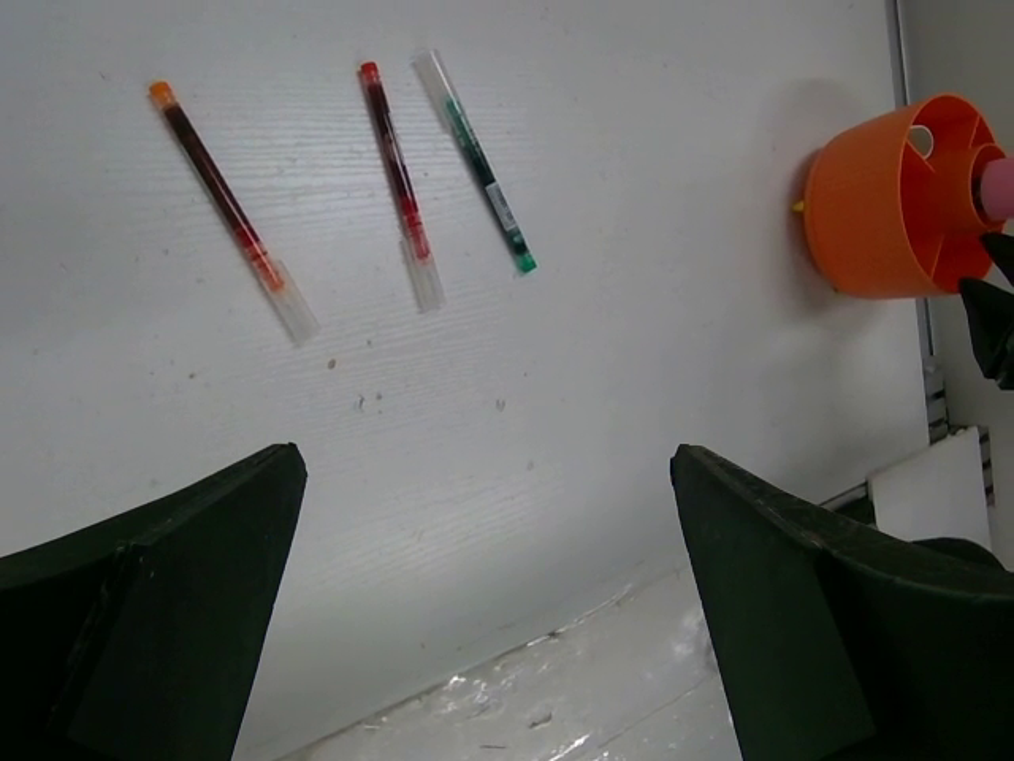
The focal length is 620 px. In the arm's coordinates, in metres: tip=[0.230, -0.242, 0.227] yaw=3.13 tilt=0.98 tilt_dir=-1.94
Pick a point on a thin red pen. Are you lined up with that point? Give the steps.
Thin red pen: at (420, 262)
Spot straight below the gripper: (319, 422)
Error right in the image ≈ 0.058 m
Error up in the image ≈ 0.093 m
Image right, in the arm's axes = (cos(yaw), sin(yaw)) = (cos(3.13), sin(3.13)) = (-1.000, 0.012)
Image up, in the arm's axes = (-sin(yaw), cos(yaw)) = (-0.012, -1.000)
Move = error right × image right + error up × image up = 0.058 × (-1.000, 0.012) + 0.093 × (-0.012, -1.000) = (-0.059, -0.092) m
Target = tip + move = (0.230, -0.242) + (-0.059, -0.092) = (0.171, -0.334) m
Distance to move = √((-0.059)² + (-0.092)²) = 0.109 m
Lined up (within 0.02 m)? 0.109 ≥ 0.02, so no
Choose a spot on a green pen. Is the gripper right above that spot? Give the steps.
Green pen: at (431, 70)
Spot straight below the gripper: (319, 422)
Error right in the image ≈ 0.064 m
Error up in the image ≈ 0.207 m
Image right, in the arm's axes = (cos(yaw), sin(yaw)) = (cos(3.13), sin(3.13)) = (-1.000, 0.012)
Image up, in the arm's axes = (-sin(yaw), cos(yaw)) = (-0.012, -1.000)
Move = error right × image right + error up × image up = 0.064 × (-1.000, 0.012) + 0.207 × (-0.012, -1.000) = (-0.066, -0.206) m
Target = tip + move = (0.230, -0.242) + (-0.066, -0.206) = (0.164, -0.448) m
Distance to move = √((-0.066)² + (-0.206)²) = 0.216 m
Lined up (within 0.02 m)? 0.216 ≥ 0.02, so no
